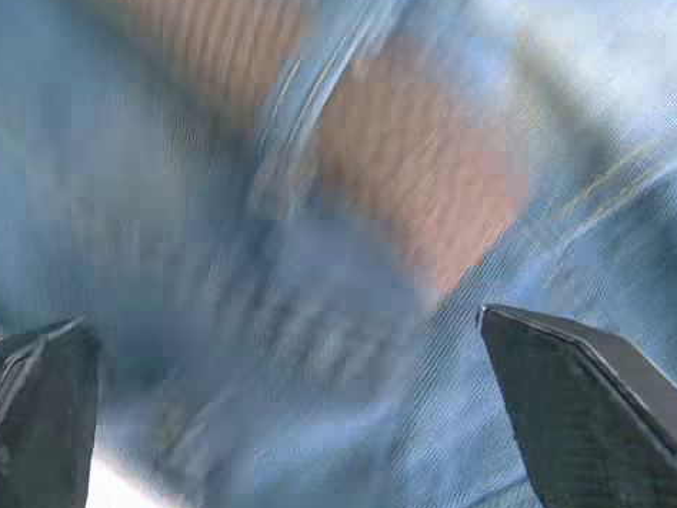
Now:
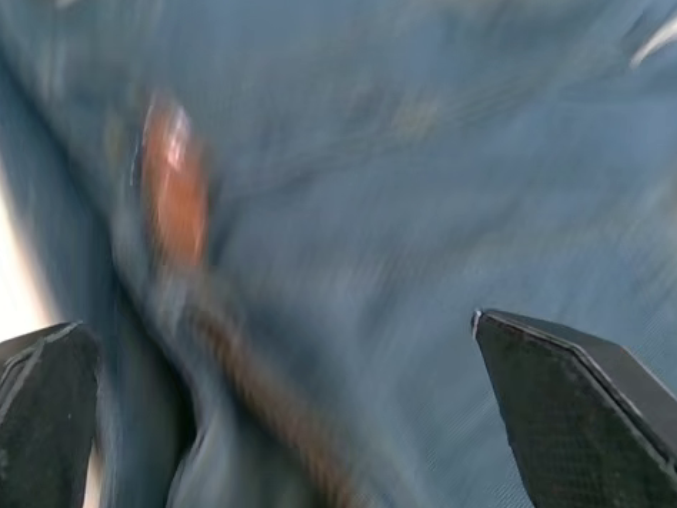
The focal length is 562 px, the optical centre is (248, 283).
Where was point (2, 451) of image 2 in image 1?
on the gripper
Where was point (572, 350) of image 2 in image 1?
on the gripper
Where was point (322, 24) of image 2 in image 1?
out of view
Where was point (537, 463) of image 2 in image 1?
on the gripper
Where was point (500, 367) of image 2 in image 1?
on the gripper
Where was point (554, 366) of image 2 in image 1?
on the gripper
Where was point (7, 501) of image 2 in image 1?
on the gripper
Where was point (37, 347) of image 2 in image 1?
on the gripper
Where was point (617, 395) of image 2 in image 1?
on the gripper
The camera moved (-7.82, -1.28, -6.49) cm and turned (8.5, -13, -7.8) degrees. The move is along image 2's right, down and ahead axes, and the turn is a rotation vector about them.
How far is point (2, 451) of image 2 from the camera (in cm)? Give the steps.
In image 1: it moves with the camera, so can't triangulate
Depth ≈ 6.4 cm
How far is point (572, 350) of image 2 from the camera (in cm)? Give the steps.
In image 1: it moves with the camera, so can't triangulate
Depth ≈ 7.5 cm
